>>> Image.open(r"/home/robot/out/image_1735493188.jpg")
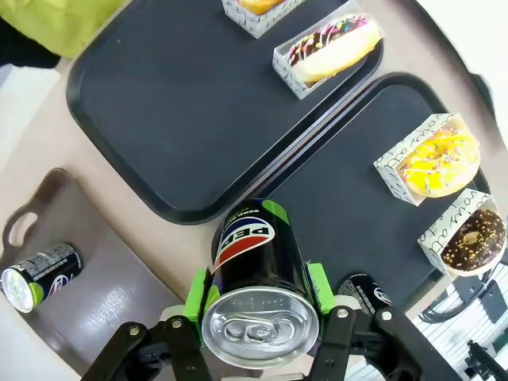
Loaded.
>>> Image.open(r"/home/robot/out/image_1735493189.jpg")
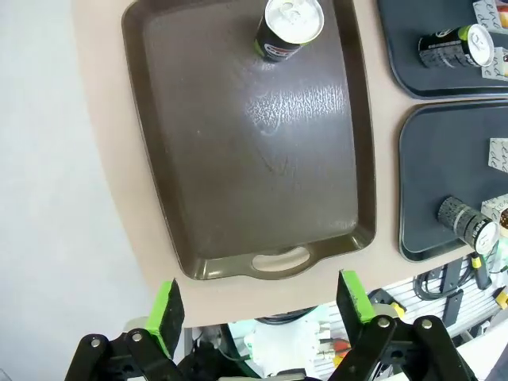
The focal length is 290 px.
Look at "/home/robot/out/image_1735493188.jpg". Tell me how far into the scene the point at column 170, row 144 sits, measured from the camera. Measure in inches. Around 12.1 in
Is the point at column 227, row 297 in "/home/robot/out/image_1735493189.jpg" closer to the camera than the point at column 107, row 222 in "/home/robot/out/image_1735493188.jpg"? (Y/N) N
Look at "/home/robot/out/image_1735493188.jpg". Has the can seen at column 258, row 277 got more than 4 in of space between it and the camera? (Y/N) Y
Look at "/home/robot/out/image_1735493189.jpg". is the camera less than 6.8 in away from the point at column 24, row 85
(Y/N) N
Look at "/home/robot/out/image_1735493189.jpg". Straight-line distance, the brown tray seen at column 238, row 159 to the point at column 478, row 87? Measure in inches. Around 16.5 in
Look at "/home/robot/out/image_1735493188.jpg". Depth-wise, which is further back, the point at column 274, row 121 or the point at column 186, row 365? The point at column 274, row 121
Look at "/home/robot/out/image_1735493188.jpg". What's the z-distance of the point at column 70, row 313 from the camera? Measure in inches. Around 13.9 in
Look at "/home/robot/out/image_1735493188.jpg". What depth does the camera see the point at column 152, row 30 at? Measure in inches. Around 11.2 in
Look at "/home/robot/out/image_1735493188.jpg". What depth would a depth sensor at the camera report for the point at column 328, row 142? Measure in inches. Around 12.1 in
